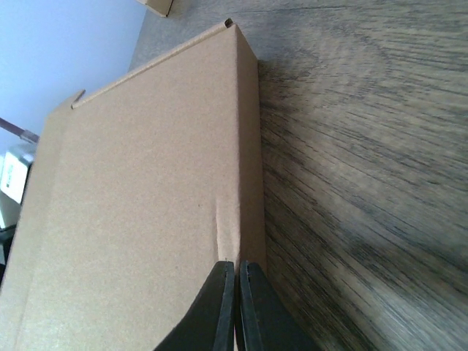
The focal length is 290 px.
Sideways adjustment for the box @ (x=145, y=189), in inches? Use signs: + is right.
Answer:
-1.9
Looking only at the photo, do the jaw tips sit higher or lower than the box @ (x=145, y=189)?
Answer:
lower
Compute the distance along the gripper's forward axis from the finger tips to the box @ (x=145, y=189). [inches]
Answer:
2.2
